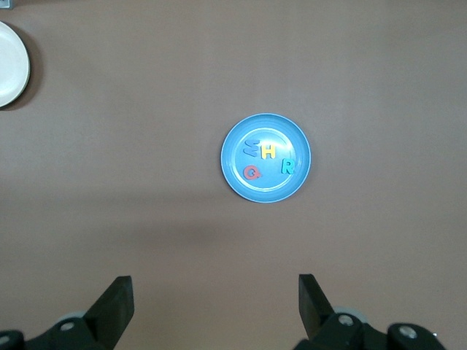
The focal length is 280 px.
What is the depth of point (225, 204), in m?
0.656
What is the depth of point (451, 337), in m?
0.665
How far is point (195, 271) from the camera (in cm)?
67.0
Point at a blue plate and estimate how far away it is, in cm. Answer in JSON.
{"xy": [266, 152], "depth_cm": 63.8}
